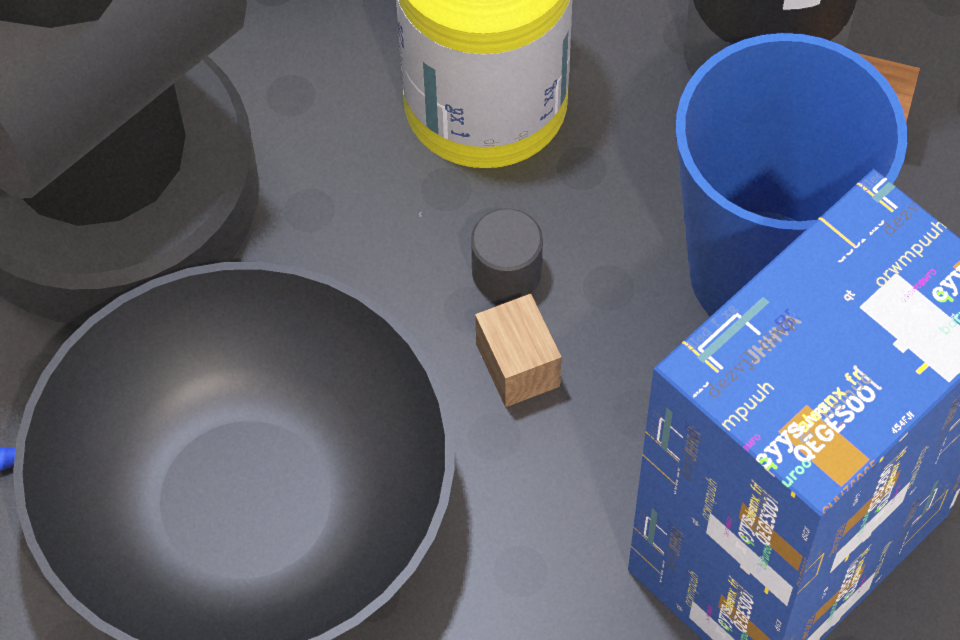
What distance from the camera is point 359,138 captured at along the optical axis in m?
0.87

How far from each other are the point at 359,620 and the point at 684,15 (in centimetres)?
28.5

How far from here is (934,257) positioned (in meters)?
0.66

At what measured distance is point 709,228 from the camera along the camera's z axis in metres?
0.76

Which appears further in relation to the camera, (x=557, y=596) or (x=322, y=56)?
(x=322, y=56)

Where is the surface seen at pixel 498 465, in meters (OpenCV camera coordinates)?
(0.006, 0.050, 0.805)

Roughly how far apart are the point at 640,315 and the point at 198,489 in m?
0.17

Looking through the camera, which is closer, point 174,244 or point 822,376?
point 822,376

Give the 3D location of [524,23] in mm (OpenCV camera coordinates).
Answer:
(15, -99, 784)

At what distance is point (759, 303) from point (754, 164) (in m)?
0.17

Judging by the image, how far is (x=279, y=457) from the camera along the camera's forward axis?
0.80 m

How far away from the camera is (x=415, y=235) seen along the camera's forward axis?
847 mm

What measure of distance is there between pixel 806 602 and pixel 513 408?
15.2 cm

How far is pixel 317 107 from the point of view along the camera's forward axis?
34.35 inches

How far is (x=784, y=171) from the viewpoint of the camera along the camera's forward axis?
825 mm

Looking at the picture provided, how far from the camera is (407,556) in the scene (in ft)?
2.48

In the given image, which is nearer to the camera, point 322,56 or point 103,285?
point 103,285
